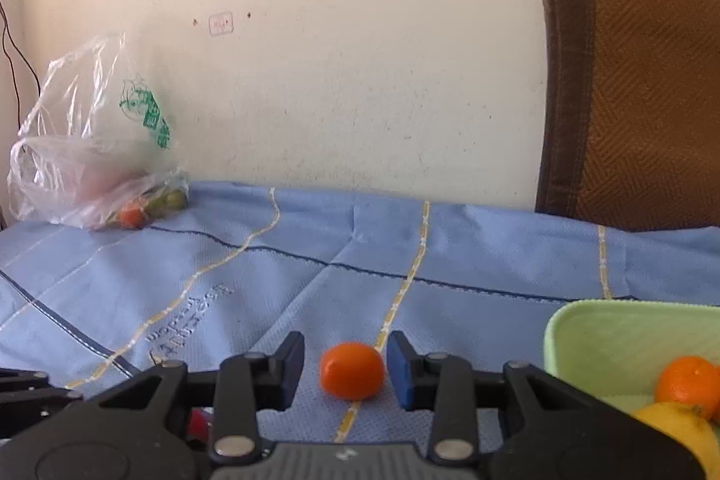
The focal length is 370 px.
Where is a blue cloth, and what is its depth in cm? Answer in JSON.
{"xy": [302, 282], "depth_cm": 28.2}
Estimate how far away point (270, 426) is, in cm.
16.8
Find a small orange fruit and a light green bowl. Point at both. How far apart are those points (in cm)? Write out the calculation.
Small orange fruit: pixel (352, 371), depth: about 17.2 cm
Light green bowl: pixel (615, 336), depth: about 14.6 cm
Offset across the image: about 13.2 cm
Depth offset = 17.2 - 14.6 = 2.6 cm
Total distance = sqrt(offset across the image^2 + depth offset^2) = sqrt(13.2^2 + 2.6^2) = 13.5 cm
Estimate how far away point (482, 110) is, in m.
0.29
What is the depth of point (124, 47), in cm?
36.3
